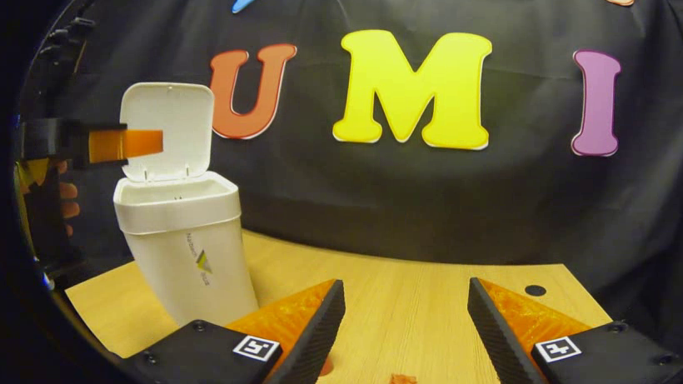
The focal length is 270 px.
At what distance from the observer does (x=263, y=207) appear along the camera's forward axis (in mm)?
788

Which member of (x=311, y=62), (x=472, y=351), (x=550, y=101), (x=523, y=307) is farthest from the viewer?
(x=311, y=62)

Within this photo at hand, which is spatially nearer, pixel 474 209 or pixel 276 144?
pixel 474 209

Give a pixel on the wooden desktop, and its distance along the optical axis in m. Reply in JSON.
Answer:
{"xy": [415, 292], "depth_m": 0.547}

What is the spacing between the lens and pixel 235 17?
722 mm

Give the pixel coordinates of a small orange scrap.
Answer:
[400, 382]

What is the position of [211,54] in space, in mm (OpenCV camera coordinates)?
(-522, -532, 777)

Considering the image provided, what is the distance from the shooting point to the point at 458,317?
439 mm

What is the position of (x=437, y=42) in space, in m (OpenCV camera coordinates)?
(0.211, -0.409, 0.514)

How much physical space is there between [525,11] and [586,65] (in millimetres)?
231

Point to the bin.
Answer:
[180, 251]

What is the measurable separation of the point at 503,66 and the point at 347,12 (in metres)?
0.455

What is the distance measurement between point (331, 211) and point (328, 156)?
166mm

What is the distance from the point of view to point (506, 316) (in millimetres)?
91

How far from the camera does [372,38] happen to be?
57.1 cm

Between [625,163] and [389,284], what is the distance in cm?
70.9

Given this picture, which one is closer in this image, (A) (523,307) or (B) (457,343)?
(A) (523,307)

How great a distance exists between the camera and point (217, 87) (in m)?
0.783

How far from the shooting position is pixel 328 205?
0.708 meters

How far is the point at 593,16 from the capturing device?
0.309 metres
